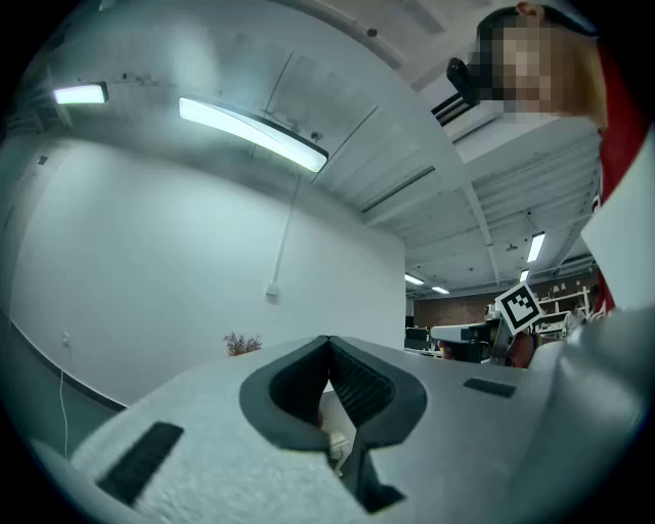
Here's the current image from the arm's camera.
**Distance, the surface at x=434, y=160 to the surface at x=465, y=225?**
160.7 centimetres.

**Distance, the surface at x=190, y=234 to the surface at x=370, y=187?**
184.4 centimetres.

**Distance, the surface at x=450, y=353 to the surface at x=264, y=352?**
31.8 centimetres.

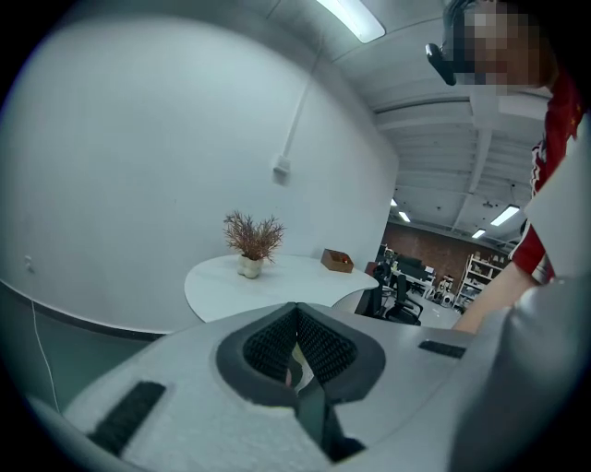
**Distance, the surface at x=188, y=302 to the surface at x=338, y=189?**
126.7 centimetres.

**Distance, the surface at x=200, y=130 to the surface at x=423, y=236?**
617.7 centimetres.

**Distance, the surface at x=415, y=272 to the surface at x=202, y=221?**
421.2 centimetres.

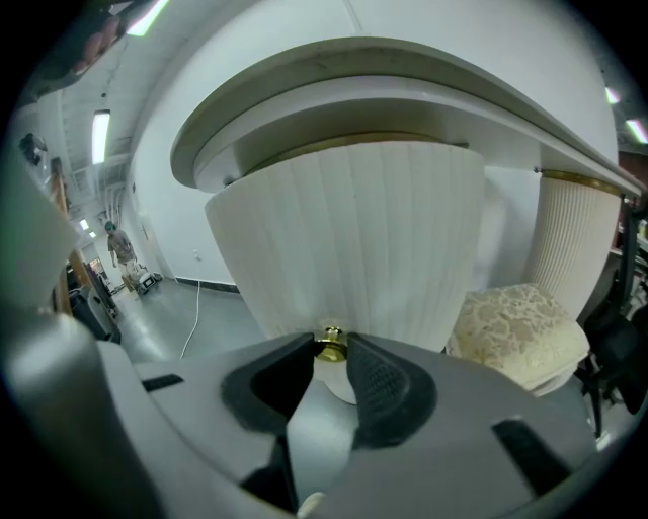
**Distance, the surface at x=344, y=353 to the surface at x=194, y=293?**
195.5 centimetres.

**Distance, the surface at x=214, y=255 to the surface at x=195, y=296?**
59.2 centimetres.

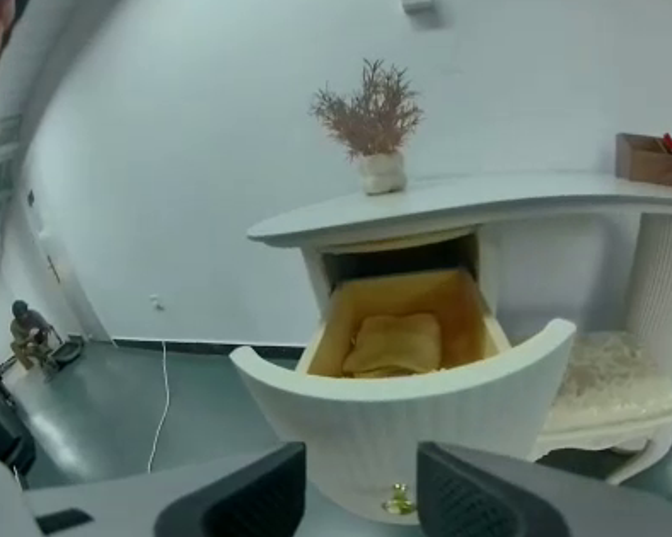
**Distance, the surface at x=509, y=174 to the surface at x=493, y=109?**
21.6 centimetres.

**Distance, the surface at x=570, y=404 to the surface at x=391, y=166?**
56.9 centimetres.

